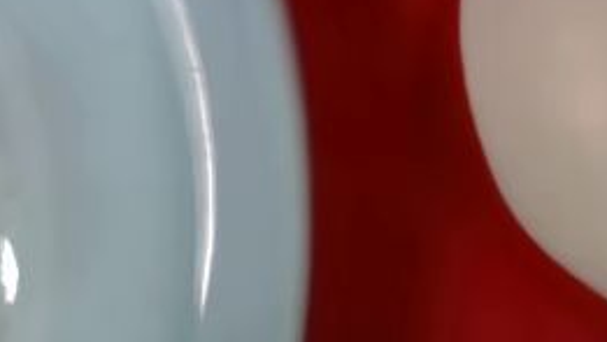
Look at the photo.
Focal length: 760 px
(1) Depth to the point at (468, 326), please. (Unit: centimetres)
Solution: about 9.4 centimeters
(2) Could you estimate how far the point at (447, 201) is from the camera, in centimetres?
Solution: about 9.6 centimeters
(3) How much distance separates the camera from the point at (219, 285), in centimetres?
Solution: about 9.7 centimeters
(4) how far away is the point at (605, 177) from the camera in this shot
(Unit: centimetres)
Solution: about 8.6 centimeters
